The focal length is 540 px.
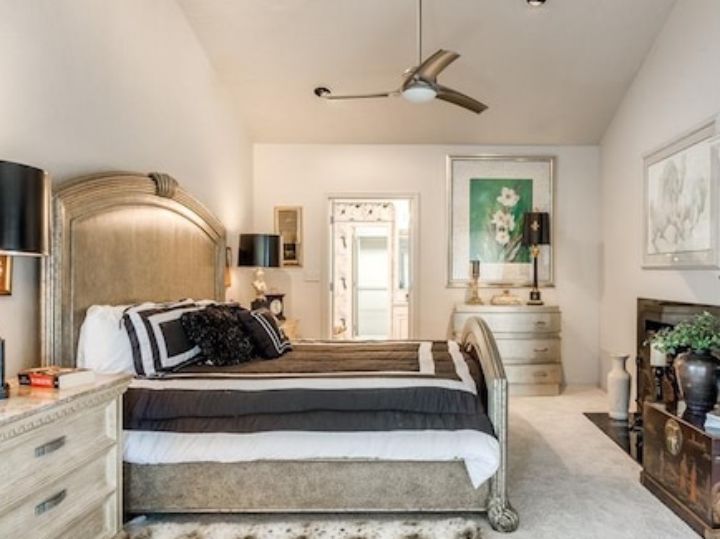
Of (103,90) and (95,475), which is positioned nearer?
(95,475)

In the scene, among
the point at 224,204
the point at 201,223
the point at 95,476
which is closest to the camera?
the point at 95,476

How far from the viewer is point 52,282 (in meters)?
2.59

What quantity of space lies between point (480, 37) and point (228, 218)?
8.84 feet

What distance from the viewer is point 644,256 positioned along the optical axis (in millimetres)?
4606

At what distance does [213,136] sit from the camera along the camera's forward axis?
4.73m

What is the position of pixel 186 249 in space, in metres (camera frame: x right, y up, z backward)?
(-1.26, 0.14, -3.96)

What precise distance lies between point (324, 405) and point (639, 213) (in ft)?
12.1

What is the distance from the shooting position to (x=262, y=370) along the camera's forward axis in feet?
9.66

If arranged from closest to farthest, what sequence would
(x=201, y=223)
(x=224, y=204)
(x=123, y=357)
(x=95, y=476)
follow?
(x=95, y=476), (x=123, y=357), (x=201, y=223), (x=224, y=204)

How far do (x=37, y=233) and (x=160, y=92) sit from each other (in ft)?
7.12

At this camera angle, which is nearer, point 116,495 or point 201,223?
point 116,495

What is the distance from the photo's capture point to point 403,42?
4488mm

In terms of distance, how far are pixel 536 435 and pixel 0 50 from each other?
3.87 meters

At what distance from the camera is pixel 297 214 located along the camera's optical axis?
5.95 meters

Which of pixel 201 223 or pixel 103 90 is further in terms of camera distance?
pixel 201 223

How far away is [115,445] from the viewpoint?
7.52 ft

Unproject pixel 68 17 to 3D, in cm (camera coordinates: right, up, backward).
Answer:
(-148, 128, -280)

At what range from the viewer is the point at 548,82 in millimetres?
4925

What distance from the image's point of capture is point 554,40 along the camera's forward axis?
4446mm

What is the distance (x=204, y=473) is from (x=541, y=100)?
4.43 m

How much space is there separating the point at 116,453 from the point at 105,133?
5.92 ft

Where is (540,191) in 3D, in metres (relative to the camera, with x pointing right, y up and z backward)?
(1.94, 0.84, -5.84)
